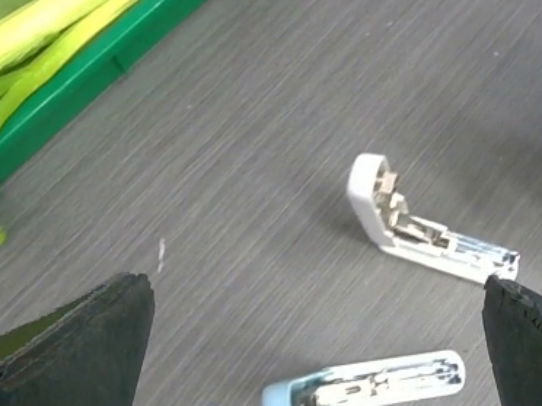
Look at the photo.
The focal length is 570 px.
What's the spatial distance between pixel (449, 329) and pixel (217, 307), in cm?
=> roughly 16.5 cm
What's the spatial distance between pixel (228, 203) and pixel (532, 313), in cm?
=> roughly 32.1 cm
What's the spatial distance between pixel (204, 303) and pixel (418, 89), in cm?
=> roughly 23.2 cm
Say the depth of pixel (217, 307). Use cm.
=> roughly 40.0 cm
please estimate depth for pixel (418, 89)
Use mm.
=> roughly 446 mm
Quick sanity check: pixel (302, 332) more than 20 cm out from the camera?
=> yep
